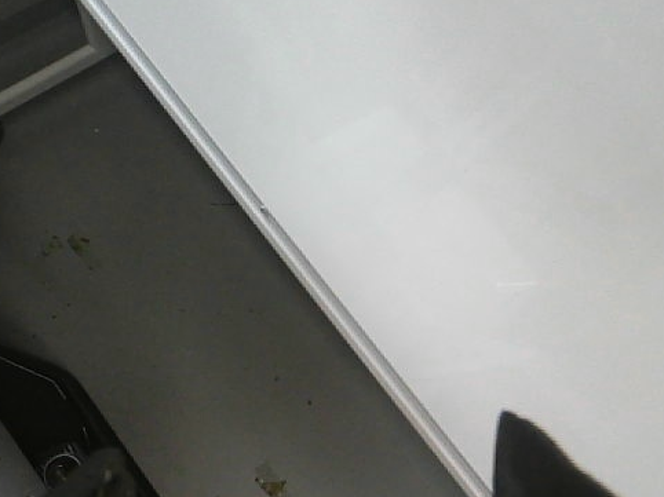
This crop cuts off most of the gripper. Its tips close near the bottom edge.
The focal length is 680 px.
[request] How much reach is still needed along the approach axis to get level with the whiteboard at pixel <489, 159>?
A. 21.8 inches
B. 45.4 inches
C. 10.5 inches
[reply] C
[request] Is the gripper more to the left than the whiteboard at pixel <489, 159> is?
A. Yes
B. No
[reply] A
